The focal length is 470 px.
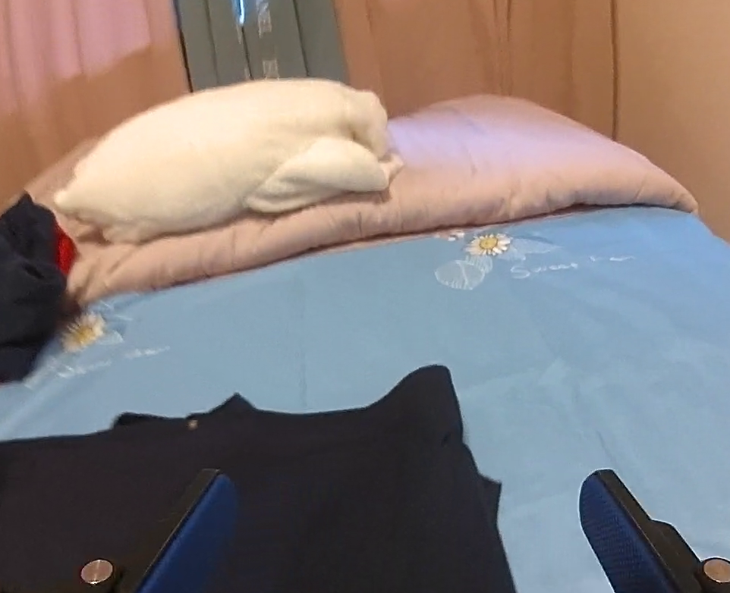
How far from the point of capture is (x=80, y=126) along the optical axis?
3.868ft

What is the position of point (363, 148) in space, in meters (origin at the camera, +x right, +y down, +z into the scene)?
(-0.005, -0.204, 0.622)

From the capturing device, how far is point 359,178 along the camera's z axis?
63.0 cm

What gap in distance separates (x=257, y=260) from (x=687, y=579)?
25.42 inches

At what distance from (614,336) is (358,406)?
0.836 feet

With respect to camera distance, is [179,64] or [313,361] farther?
[179,64]

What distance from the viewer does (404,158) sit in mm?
785

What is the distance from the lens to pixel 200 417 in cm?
39.2

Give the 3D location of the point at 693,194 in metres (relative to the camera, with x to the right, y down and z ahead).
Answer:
(0.865, -0.301, 1.012)

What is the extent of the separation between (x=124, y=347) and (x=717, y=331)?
2.271 ft

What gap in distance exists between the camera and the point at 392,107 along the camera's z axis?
1.280 meters

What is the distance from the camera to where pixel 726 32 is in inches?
28.76

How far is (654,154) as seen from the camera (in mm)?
1150

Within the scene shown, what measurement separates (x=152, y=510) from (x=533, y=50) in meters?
1.423

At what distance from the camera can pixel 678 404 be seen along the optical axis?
319mm

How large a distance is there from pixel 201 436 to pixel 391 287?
0.936ft

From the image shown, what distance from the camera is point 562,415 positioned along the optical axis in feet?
1.118

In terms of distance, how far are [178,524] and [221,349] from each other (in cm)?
43.8

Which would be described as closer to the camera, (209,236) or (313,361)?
(313,361)

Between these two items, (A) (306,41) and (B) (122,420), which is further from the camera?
(A) (306,41)

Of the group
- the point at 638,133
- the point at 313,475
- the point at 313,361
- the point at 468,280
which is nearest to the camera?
the point at 313,475

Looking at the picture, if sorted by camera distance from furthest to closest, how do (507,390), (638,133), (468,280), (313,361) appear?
1. (638,133)
2. (468,280)
3. (313,361)
4. (507,390)

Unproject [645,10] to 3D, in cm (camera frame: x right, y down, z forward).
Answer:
(76.9, -86.3, 99.1)
